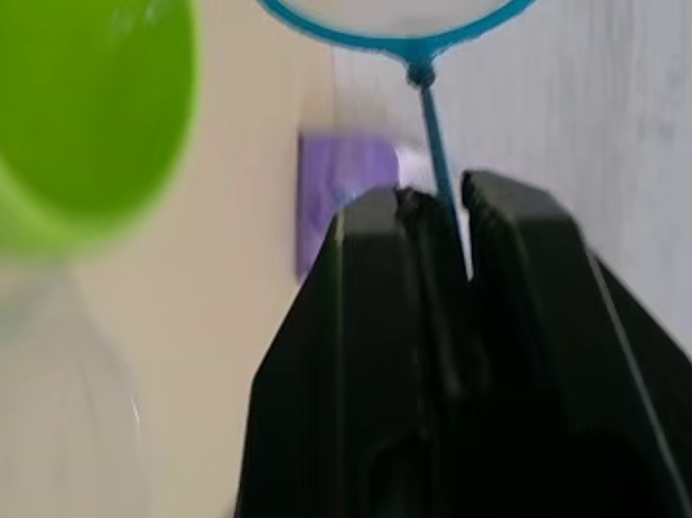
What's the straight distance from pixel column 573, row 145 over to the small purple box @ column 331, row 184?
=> Estimated: 24.7cm.
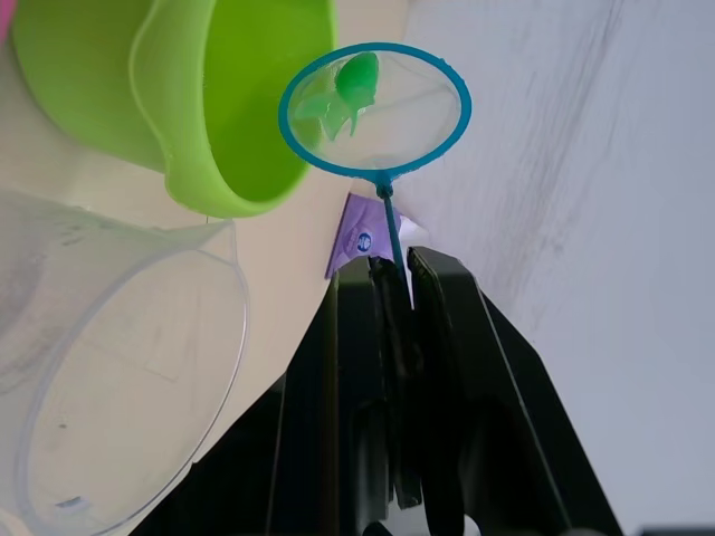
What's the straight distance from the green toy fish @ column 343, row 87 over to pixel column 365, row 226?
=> Estimated: 37.9cm.
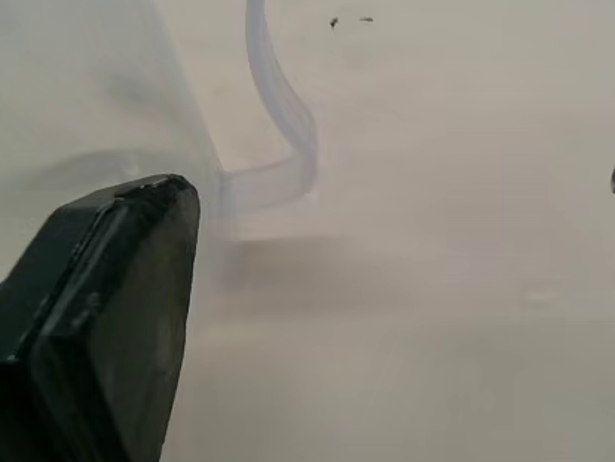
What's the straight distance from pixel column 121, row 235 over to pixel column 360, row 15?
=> Estimated: 18.6cm.
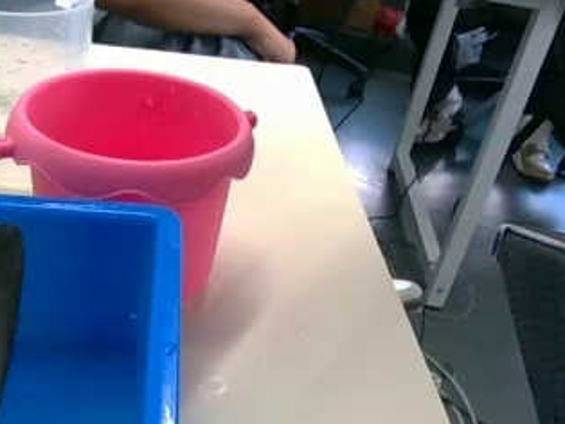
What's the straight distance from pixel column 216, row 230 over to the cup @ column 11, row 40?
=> Estimated: 17.4cm.
